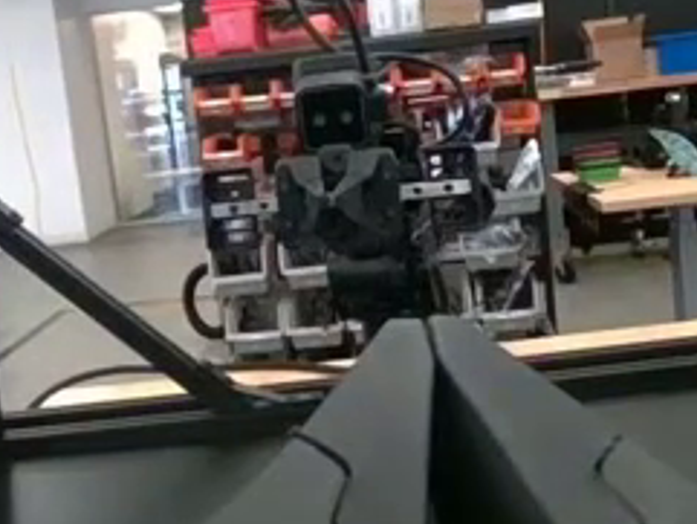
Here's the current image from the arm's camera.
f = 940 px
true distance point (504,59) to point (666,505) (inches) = 92
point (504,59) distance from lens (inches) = 91
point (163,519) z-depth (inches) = 25
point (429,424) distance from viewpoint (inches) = 3
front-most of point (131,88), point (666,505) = point (666,505)
